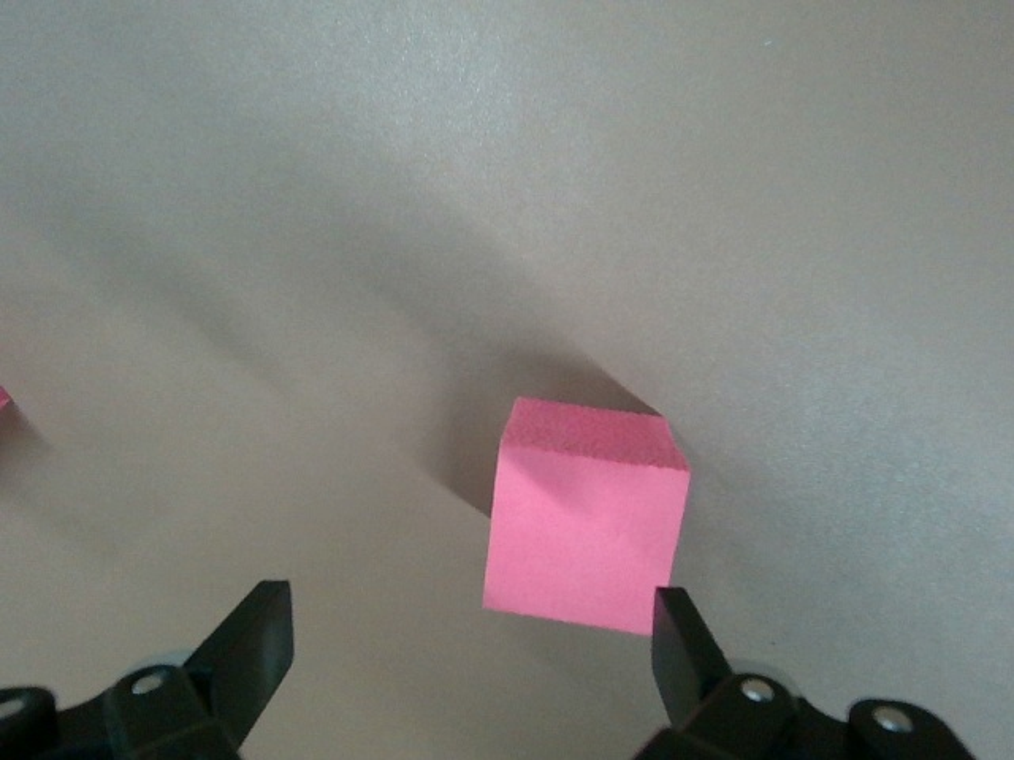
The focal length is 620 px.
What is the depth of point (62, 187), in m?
0.252
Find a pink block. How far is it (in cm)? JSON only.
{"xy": [593, 482], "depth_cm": 19.2}
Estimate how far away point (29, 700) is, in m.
0.098
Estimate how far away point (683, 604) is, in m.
0.139
